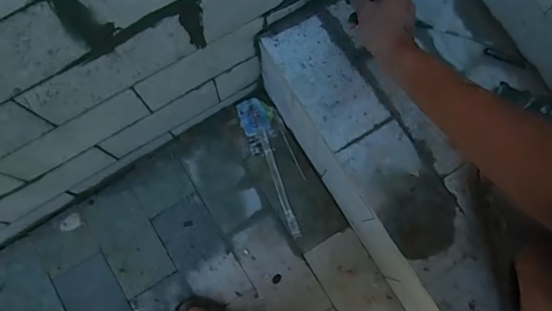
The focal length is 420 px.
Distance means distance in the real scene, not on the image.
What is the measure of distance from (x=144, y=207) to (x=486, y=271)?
56.3 cm

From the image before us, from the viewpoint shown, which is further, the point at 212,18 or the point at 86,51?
the point at 212,18

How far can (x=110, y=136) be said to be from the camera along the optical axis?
63.0 cm

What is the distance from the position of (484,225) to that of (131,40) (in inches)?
18.53

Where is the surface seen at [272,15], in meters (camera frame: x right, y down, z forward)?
(-0.004, -0.190, 0.581)

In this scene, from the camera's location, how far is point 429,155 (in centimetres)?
57.0

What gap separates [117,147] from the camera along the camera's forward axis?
26.44 inches

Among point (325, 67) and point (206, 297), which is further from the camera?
point (206, 297)

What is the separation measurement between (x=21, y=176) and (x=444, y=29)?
0.630 m

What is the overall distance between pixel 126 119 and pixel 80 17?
0.796 ft

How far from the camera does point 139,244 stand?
763mm

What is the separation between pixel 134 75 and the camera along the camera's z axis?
52.3 centimetres

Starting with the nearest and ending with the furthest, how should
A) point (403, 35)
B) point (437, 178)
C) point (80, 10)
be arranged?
point (80, 10) < point (403, 35) < point (437, 178)

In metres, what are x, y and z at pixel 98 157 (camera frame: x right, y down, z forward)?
(-0.283, 0.003, 0.672)

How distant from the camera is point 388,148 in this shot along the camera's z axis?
574mm

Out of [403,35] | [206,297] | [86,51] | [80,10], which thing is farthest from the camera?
[206,297]

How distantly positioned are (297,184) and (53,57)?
47.0cm

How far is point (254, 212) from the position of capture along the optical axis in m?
0.768

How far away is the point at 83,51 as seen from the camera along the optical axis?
1.390 feet

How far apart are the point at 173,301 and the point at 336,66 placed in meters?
0.486

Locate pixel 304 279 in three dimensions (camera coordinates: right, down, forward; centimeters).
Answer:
(5.0, 21.9, 74.7)

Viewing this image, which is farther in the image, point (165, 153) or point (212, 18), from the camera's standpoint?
point (165, 153)

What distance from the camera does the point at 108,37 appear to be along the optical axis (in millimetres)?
427
